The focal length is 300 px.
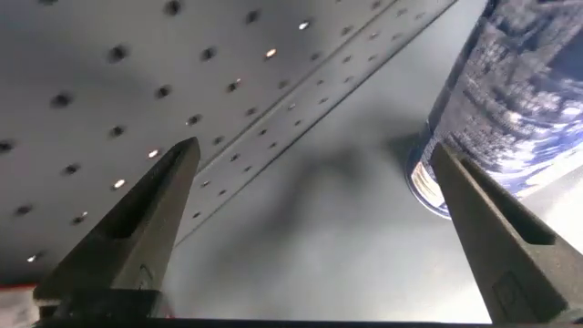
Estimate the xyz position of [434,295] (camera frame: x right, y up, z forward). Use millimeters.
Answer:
(83, -77, 178)

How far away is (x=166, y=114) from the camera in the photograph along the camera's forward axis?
5.14 inches

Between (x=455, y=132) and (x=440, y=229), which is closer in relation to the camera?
(x=455, y=132)

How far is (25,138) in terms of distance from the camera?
0.10 meters

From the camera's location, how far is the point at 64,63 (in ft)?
0.29

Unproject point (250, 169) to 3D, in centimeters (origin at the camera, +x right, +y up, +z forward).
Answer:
(-3.2, -0.1, 21.0)

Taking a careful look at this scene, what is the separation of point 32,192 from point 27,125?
3.3cm

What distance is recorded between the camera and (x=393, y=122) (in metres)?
0.22

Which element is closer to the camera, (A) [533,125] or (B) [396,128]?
(A) [533,125]

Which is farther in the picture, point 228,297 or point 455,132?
point 228,297

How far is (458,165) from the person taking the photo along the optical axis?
106mm

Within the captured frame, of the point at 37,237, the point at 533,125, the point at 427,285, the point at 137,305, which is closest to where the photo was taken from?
the point at 137,305

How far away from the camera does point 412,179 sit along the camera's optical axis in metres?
0.19

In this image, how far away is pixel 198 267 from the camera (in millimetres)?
206

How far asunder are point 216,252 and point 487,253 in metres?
0.17

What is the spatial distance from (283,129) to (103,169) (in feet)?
0.37

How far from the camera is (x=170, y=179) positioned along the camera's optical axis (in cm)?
9.7

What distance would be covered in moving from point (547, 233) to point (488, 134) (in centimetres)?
4.5

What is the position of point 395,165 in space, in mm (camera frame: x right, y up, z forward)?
(70, 1, 208)

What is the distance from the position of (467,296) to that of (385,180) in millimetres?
83

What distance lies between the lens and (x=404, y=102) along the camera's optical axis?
0.732ft

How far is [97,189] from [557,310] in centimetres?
16.3

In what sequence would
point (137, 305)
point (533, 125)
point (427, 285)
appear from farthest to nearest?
point (427, 285), point (533, 125), point (137, 305)
